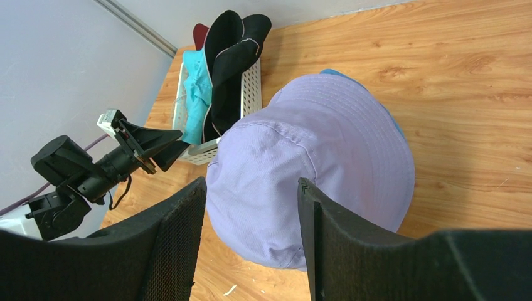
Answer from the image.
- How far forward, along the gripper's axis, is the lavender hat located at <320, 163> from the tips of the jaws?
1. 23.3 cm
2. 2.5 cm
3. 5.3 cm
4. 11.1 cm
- 3
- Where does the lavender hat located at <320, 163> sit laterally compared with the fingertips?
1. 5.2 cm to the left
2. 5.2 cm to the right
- 2
